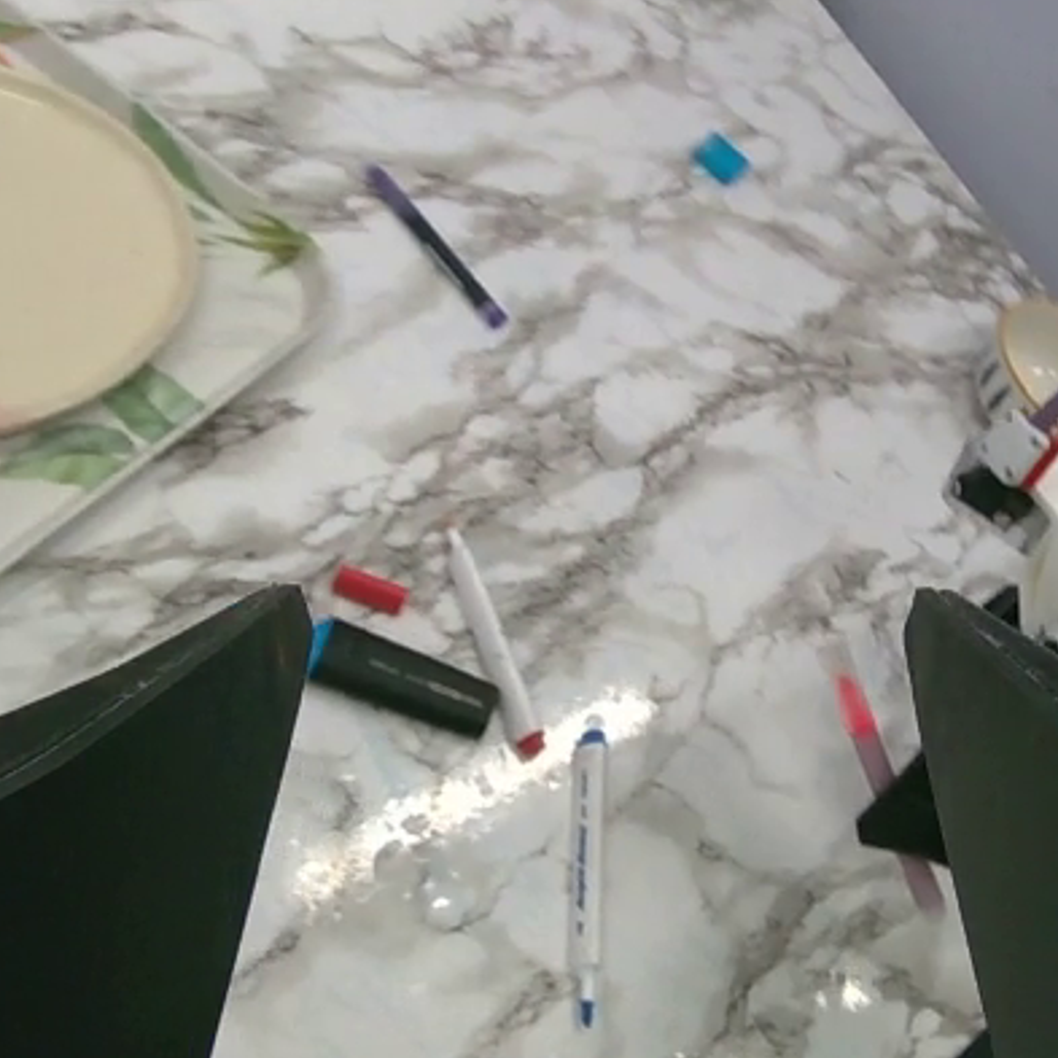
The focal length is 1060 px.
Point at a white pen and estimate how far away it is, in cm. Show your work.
Pixel: (523, 730)
Endpoints: (450, 532), (532, 754)
Apparent size = sqrt((532 - 450)^2 + (754 - 532)^2) = 237 px
Actual size: about 10.3 cm
Depth = focal length * actual size / apparent size = 1060 * 10.3 / 237 = 46.1 cm
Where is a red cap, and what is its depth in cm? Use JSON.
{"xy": [356, 582], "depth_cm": 43.4}
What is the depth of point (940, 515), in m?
0.61
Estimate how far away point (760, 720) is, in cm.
48.9
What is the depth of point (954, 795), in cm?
12.9
